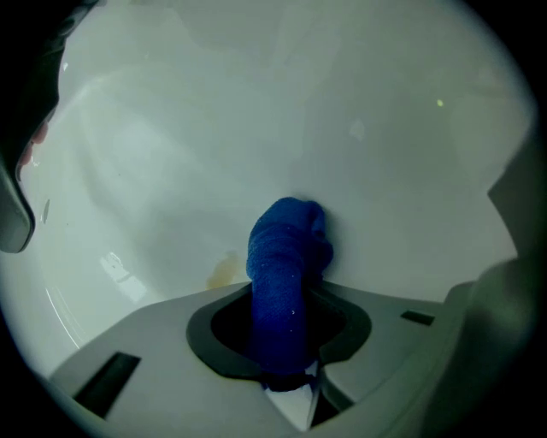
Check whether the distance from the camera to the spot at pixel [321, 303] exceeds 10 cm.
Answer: No
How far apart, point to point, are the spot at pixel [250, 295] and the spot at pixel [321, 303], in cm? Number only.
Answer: 4.7
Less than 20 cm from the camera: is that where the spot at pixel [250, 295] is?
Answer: Yes
